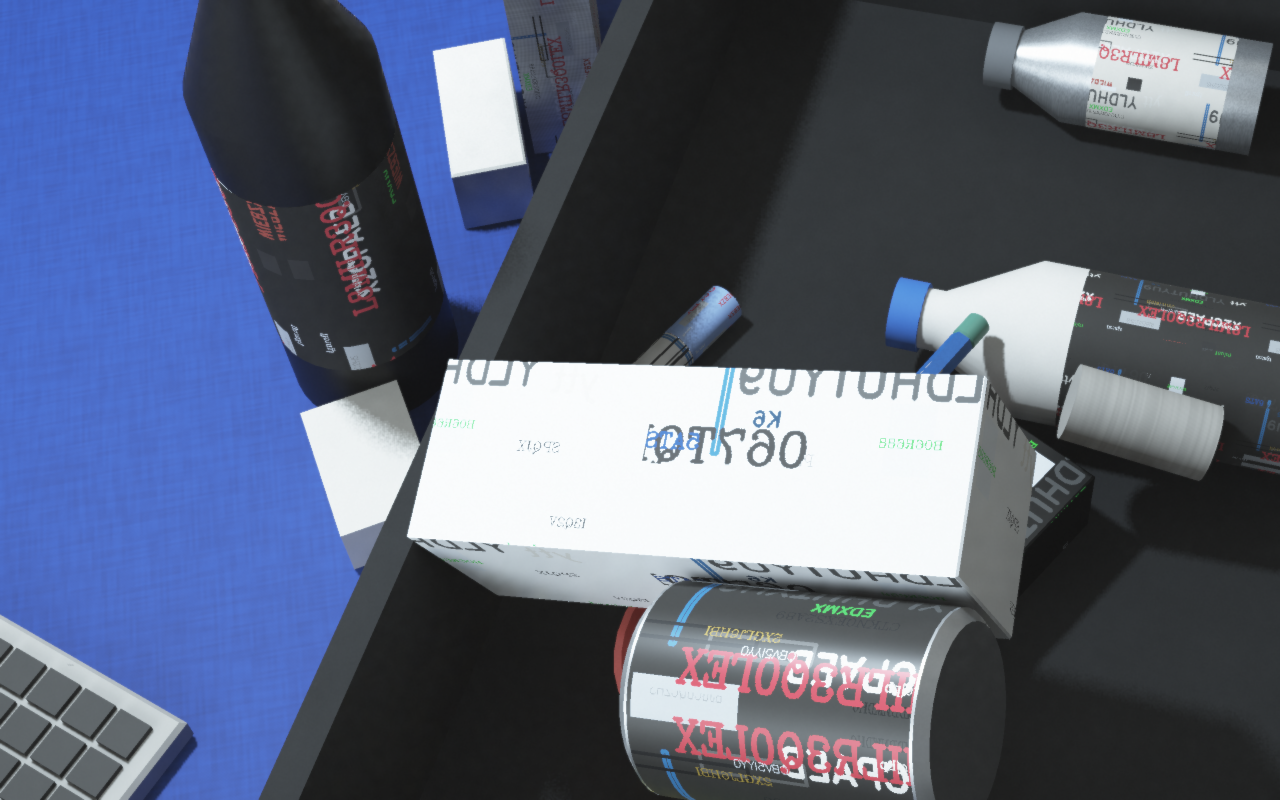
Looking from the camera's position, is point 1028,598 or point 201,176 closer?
point 1028,598

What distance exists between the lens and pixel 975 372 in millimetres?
866

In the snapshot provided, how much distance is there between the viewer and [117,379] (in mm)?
956

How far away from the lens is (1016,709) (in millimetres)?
818

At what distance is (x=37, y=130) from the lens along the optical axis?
1050 mm

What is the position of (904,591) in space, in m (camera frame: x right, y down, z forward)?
(0.087, 0.063, 0.683)

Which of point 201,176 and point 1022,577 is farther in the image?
point 201,176

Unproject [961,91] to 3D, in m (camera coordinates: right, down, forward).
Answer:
(0.155, -0.149, 1.002)

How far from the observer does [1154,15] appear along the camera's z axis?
98.7 centimetres

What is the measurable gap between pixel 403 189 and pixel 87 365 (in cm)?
21.3

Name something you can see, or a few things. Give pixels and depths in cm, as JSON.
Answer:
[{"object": "battery", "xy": [693, 330], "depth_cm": 91.5}, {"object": "cylinder", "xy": [1140, 422], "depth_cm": 80.4}]

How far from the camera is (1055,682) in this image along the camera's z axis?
32.41 inches

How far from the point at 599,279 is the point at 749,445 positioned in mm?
220

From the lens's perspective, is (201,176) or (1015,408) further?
(201,176)

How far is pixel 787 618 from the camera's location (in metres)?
0.671

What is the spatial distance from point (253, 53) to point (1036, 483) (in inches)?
13.65

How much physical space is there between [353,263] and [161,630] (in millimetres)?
179

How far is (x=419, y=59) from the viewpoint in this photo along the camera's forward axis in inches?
41.44
